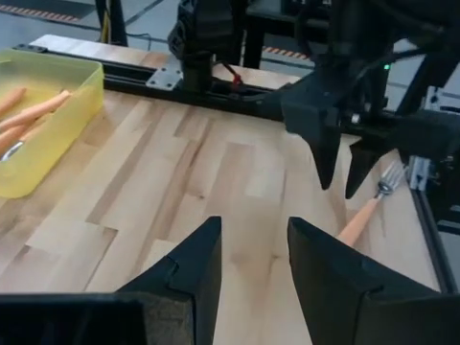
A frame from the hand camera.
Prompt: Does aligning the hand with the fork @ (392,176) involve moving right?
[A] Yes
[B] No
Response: A

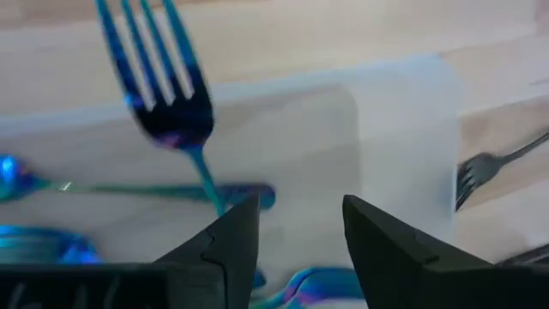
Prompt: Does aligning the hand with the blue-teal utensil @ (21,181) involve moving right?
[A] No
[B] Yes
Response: A

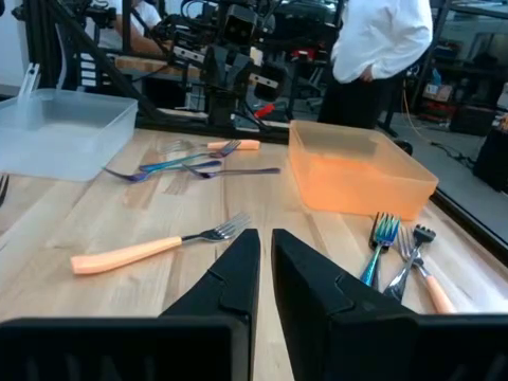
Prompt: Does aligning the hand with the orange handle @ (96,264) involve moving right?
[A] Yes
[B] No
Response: B

